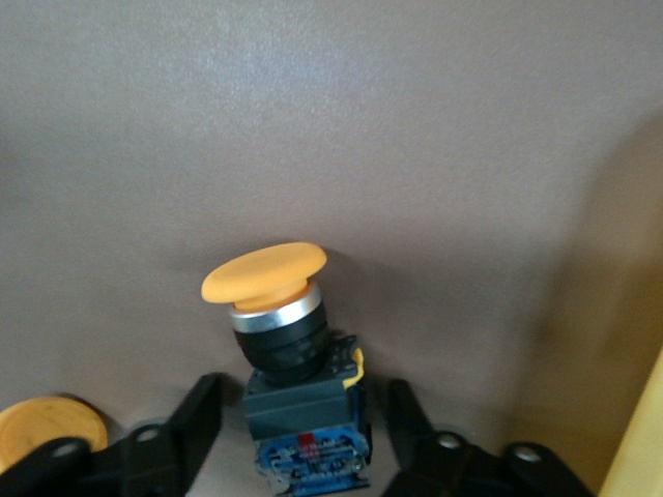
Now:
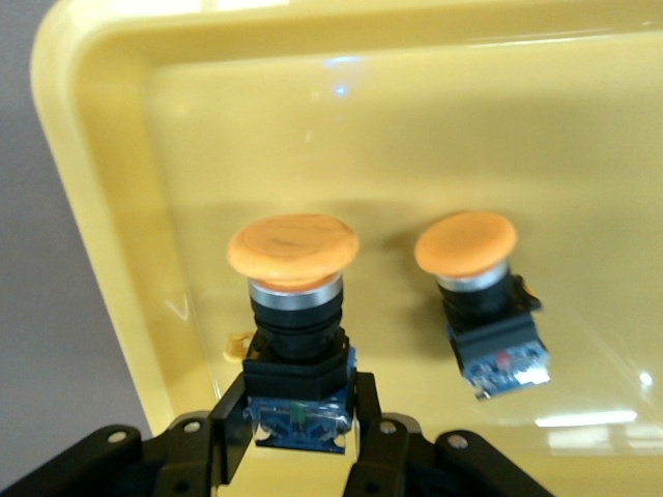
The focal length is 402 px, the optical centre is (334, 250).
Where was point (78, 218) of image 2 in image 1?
out of view
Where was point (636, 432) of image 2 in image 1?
out of view
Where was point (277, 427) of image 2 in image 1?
moved
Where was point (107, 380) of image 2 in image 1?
out of view
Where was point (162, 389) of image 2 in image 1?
out of view
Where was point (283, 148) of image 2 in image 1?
out of view
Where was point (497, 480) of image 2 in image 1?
on the gripper
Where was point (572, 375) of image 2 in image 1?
out of view
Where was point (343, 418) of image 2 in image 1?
moved
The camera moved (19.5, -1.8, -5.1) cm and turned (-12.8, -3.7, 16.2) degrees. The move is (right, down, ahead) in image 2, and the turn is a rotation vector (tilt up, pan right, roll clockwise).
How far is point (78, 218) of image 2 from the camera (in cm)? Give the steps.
In image 1: out of view, so can't triangulate
Depth ≈ 14.7 cm
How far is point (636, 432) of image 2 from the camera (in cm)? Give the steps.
In image 1: out of view, so can't triangulate
Depth ≈ 22.3 cm
